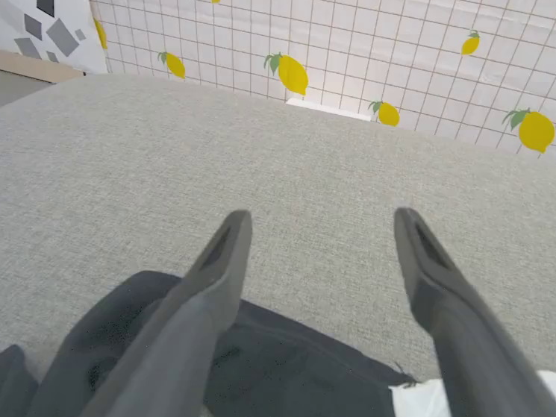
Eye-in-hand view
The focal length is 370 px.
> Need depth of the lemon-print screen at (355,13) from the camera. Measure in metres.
0.75
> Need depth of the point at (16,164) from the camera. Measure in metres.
0.30
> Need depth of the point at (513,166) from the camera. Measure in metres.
0.33
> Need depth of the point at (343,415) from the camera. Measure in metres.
0.16
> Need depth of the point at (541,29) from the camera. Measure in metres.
0.64
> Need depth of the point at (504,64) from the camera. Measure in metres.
0.70
